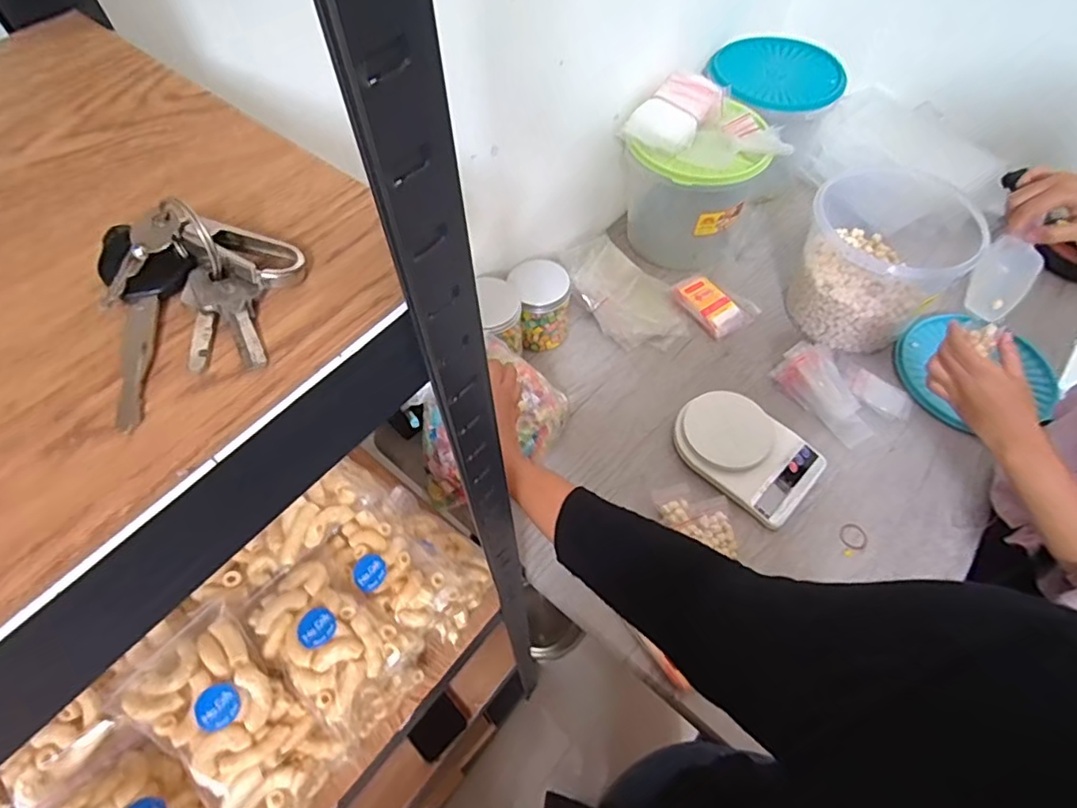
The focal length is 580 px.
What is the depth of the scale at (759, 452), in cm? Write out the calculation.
Edges: (683, 405), (804, 498)
Real size ≈ 20.2 cm
Size in the image = sqrt((804 - 683)^2 + (498 - 405)^2) = 153 px
Distance = focal length * real size / size in the image = 580 * 20.2 / 153 = 76.6 cm
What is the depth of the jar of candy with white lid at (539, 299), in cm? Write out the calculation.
Edges: (533, 258), (554, 349)
Real size ≈ 13.6 cm
Size in the image = sqrt((554 - 533)^2 + (349 - 258)^2) = 93 px
Distance = focal length * real size / size in the image = 580 * 13.6 / 93 = 84.8 cm
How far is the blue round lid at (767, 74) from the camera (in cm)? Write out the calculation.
Edges: (706, 65), (847, 83)
Real size ≈ 23.4 cm
Size in the image = sqrt((847 - 706)^2 + (83 - 65)^2) = 142 px
Distance = focal length * real size / size in the image = 580 * 23.4 / 142 = 95.6 cm
